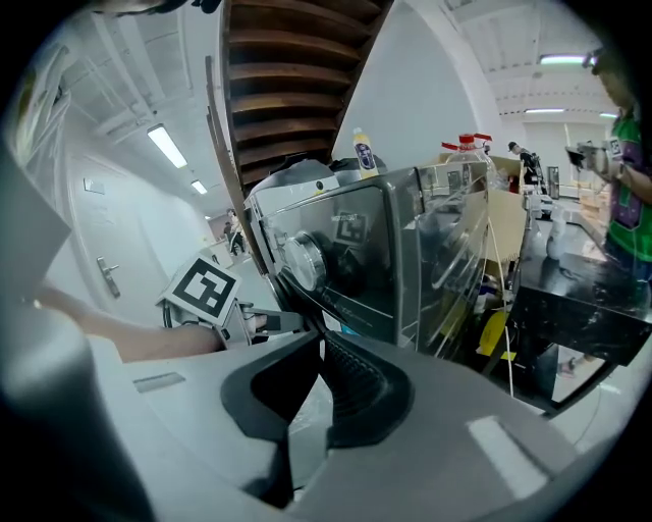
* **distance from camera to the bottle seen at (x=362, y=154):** 48.4 cm
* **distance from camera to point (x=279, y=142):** 136.2 cm
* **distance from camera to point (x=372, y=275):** 10.4 cm
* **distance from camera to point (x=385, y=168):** 118.4 cm
